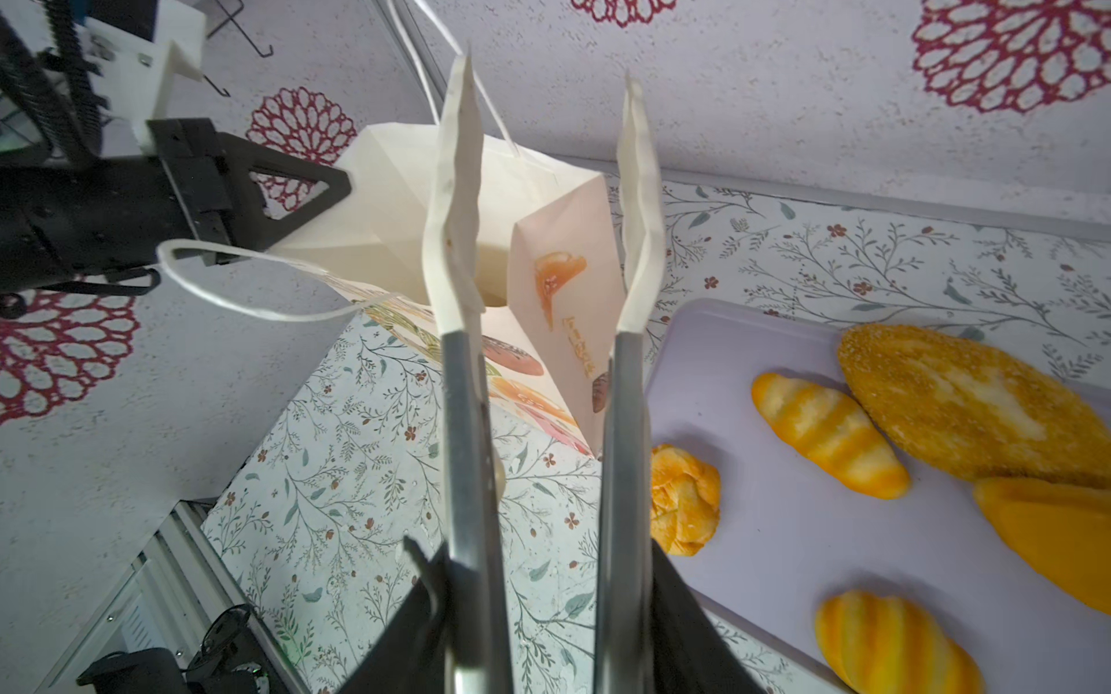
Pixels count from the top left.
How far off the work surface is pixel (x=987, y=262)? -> 0.0 centimeters.
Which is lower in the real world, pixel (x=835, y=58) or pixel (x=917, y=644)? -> Pixel (x=917, y=644).
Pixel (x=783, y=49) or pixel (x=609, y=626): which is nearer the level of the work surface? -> Pixel (x=783, y=49).
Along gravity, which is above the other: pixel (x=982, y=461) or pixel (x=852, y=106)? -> Pixel (x=852, y=106).
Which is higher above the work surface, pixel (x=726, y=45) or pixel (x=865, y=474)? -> Pixel (x=726, y=45).
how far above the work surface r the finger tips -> 31.1 centimeters.
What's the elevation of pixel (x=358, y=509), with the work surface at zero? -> 0.0 centimeters.
